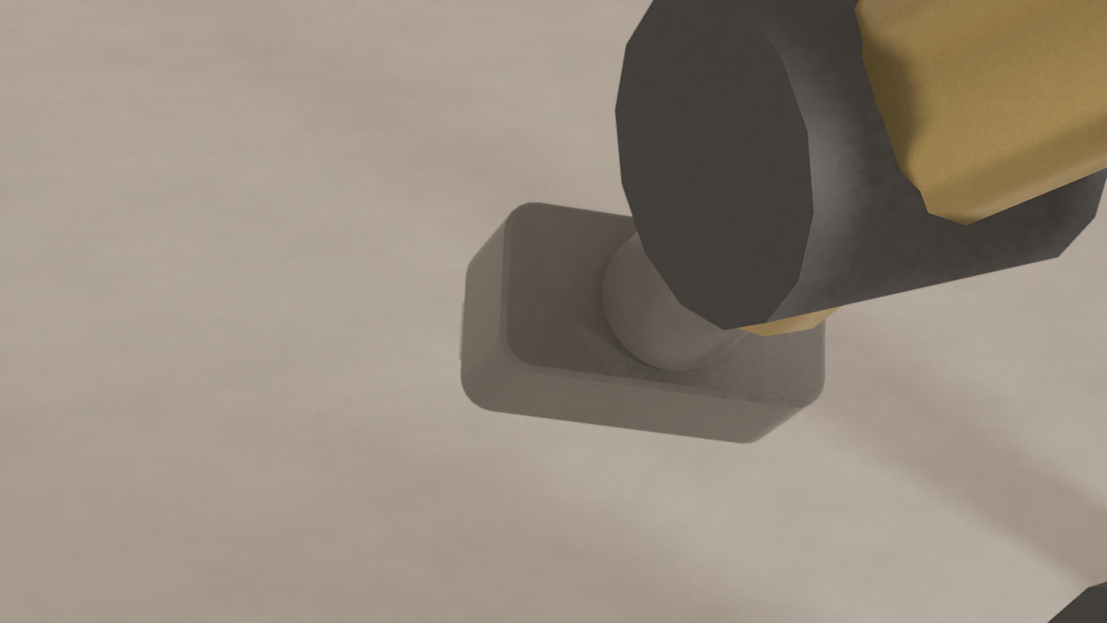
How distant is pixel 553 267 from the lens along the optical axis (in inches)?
31.39

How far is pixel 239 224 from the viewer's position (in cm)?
145.6

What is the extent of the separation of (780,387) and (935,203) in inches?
7.11

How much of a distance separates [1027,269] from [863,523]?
0.328 metres

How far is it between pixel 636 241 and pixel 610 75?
0.962m

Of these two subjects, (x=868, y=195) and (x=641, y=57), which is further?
(x=641, y=57)

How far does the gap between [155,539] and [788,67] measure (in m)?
0.554

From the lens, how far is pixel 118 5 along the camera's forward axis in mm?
1863

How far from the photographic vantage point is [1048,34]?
58.4 centimetres

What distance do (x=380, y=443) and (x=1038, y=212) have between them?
57.5cm

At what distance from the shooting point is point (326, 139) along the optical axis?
62.78 inches

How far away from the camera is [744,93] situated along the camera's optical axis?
63.4cm

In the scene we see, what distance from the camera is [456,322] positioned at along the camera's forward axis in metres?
1.329

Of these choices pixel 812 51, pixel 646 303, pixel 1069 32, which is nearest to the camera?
pixel 1069 32

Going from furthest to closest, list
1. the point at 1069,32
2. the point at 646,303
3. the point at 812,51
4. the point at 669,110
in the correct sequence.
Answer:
the point at 646,303, the point at 669,110, the point at 812,51, the point at 1069,32

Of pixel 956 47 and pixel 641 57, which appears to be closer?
pixel 956 47

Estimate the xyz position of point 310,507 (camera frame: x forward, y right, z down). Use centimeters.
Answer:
(113.3, -10.4, 8.3)

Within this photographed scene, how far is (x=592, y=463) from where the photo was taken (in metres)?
1.179

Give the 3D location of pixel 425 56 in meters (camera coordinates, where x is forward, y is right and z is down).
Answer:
(1.760, -0.085, -0.168)

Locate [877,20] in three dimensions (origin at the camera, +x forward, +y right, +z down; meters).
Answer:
(0.628, 0.076, -0.069)

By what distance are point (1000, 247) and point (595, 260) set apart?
0.169 meters

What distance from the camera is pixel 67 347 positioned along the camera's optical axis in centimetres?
129.1

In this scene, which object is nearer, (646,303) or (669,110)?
(669,110)
